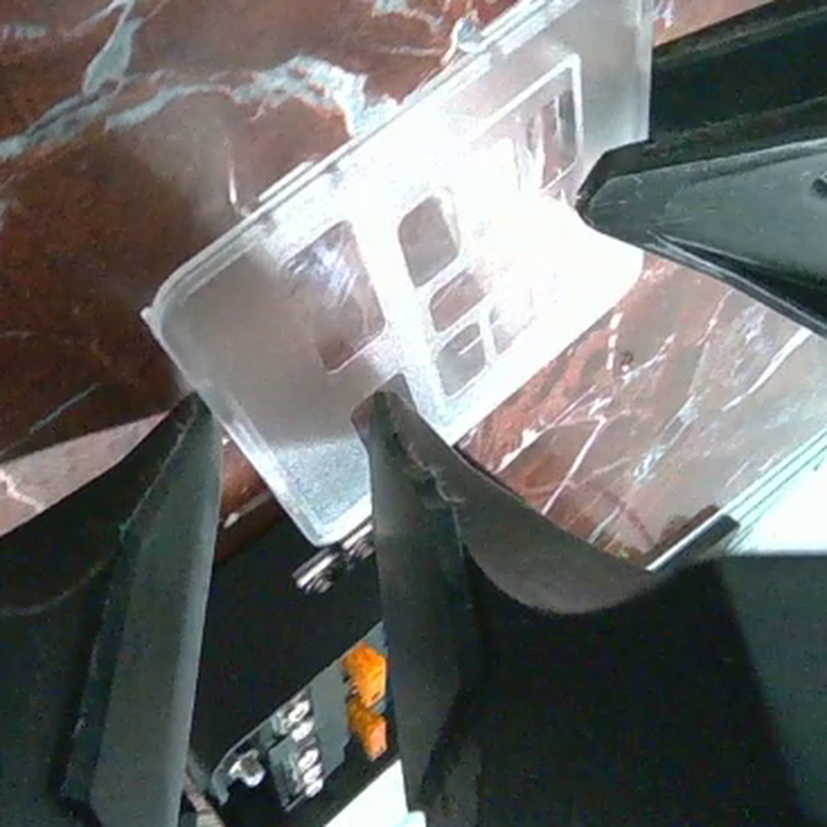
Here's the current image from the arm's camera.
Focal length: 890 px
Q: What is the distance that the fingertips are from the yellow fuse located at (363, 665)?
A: About 8.6 cm straight-line.
